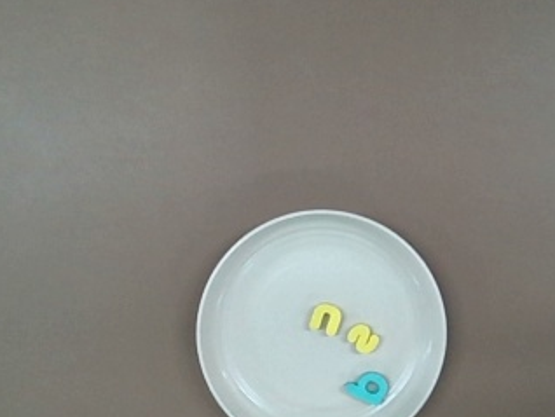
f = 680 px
### Depth of the beige plate at 262,344 from the viewer? Round it. Spell it out.
Twenty-two inches

### Please compute the straight-line distance between the beige plate at 262,344 and the surface at 278,121. Round it. Spell it out.
Seven inches

### please estimate depth for the surface at 102,304
Round it. Spell it out.
Twenty-two inches

